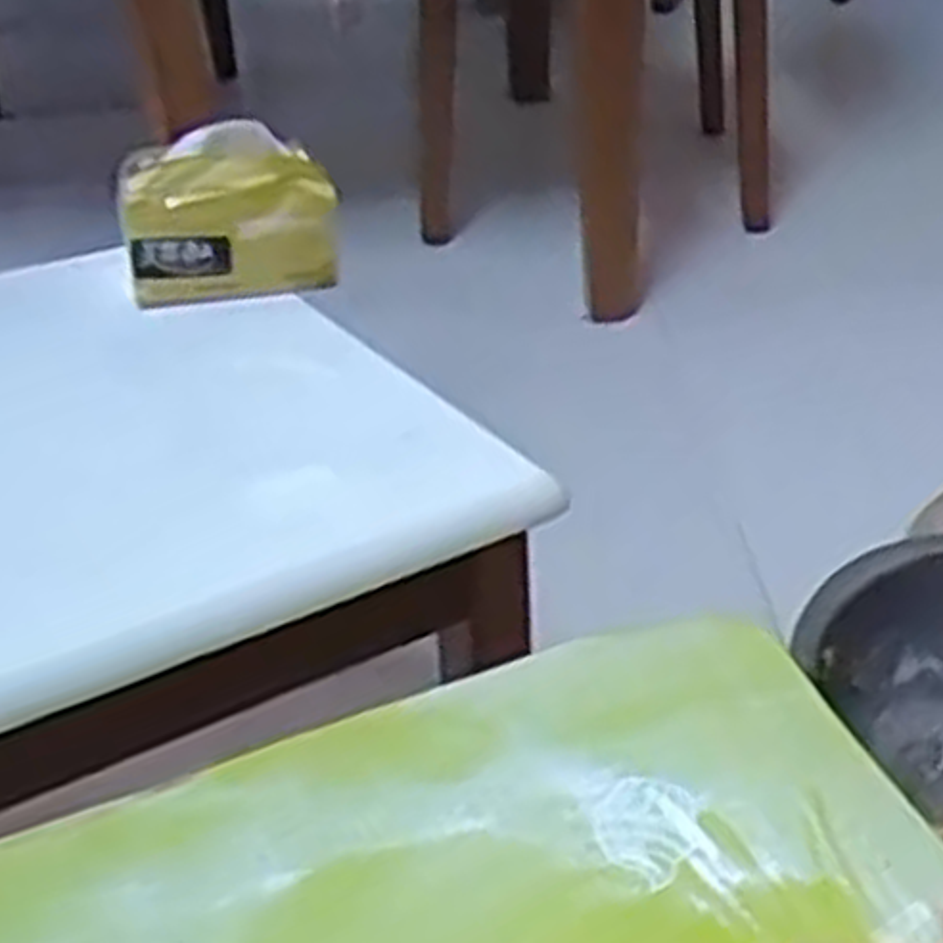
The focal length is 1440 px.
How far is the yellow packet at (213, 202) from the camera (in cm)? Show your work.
Edges: (116, 211), (337, 211)
Actual size ≈ 13.1 cm
Size in the image = 337 − 116 = 221 px
Depth = focal length × actual size ÷ size in the image = 1440 × 13.1 ÷ 221 = 85.4 cm
